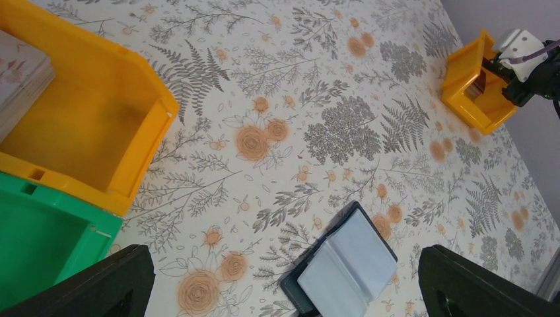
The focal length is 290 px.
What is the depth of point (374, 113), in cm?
46.9
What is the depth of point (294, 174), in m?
0.366
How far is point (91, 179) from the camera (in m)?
0.262
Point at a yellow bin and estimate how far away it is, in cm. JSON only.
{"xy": [80, 145], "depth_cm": 26.6}
